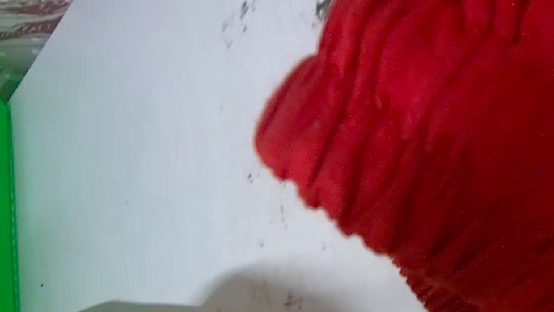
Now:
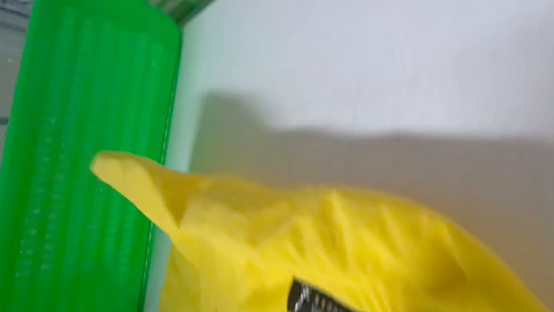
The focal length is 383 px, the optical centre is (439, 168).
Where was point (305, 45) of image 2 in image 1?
[91, 76]
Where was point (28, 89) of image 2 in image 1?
out of view
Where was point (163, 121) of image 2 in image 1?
[7, 184]
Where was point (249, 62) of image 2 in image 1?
[62, 105]
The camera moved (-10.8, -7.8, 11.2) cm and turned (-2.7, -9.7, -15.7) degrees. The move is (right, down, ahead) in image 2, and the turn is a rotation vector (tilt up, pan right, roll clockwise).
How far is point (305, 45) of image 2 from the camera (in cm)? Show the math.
In image 1: (91, 76)
Lens distortion: small, but non-square pixels can throw off triangulation
Estimated depth ≈ 20.6 cm
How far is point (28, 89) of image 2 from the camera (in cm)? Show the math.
In image 1: out of view, so can't triangulate
Estimated depth ≈ 27.6 cm
